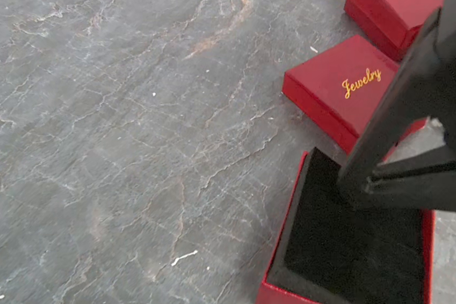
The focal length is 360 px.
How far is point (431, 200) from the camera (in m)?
0.146
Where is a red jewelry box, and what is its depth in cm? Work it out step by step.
Pixel: (354, 289)
Endpoints: (282, 226), (430, 283)
Size in pixels = √((430 − 282)² + (283 − 226)²) = 159 px
Physical size ≈ 7.7 cm
Distance = focal length × physical size ÷ size in pixels = 360 × 7.7 ÷ 159 = 17.4 cm
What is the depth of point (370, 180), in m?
0.166
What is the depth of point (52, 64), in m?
0.271
